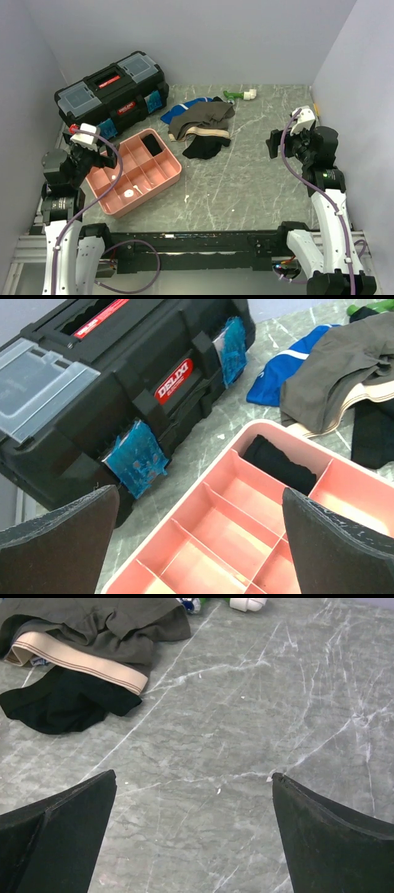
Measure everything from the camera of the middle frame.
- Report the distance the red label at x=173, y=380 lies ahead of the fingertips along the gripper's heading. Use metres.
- 0.227 metres
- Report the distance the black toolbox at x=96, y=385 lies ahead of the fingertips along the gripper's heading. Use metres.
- 0.153 metres
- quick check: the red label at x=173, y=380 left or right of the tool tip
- Left
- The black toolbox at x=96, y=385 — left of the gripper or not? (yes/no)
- Yes
